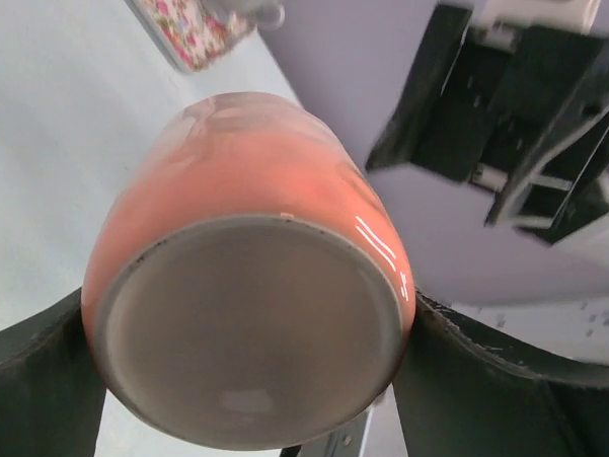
Q1. Give the depth of the surface at (145, 408) relative to the camera.
A: 0.026 m
B: 0.052 m
C: 0.104 m
D: 0.210 m
A1. C

Q2. Give me the depth of the surface at (541, 19).
A: 0.493 m
B: 0.268 m
A2. B

Q3. What distance separates the surface at (99, 97) from the camera?
A: 0.218 m
B: 0.403 m
C: 0.118 m
A3. B

Q4. How far are the surface at (585, 66) and the surface at (541, 19) from each other?
A: 0.027 m
B: 0.046 m
C: 0.078 m
A4. B

Q5. For the log: distance between the surface at (512, 232) and the surface at (65, 35)?
A: 0.147 m
B: 0.444 m
C: 0.255 m
D: 0.772 m
A5. D

Q6. Is the surface at (65, 35) less than 0.87 m away from where the picture was taken?
A: No
B: Yes
A6. B

